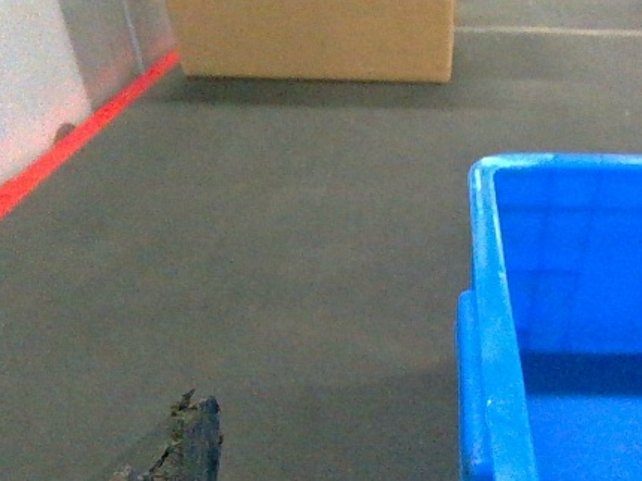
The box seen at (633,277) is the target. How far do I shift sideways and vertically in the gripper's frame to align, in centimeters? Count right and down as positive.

[+14.6, +13.0]

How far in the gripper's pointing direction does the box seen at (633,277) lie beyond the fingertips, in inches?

11.1

